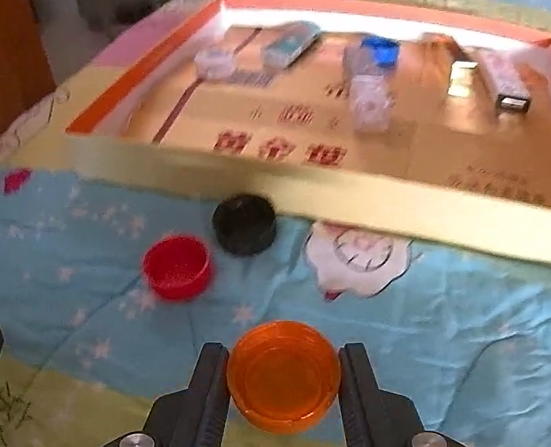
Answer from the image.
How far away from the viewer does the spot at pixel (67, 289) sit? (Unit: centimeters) about 20.1cm
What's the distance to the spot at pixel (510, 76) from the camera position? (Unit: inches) about 11.2in
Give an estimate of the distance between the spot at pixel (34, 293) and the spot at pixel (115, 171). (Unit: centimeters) about 8.1cm
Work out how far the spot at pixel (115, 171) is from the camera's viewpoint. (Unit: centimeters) about 24.4cm
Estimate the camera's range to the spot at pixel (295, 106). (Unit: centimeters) about 27.8cm
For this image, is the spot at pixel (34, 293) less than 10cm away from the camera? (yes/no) no
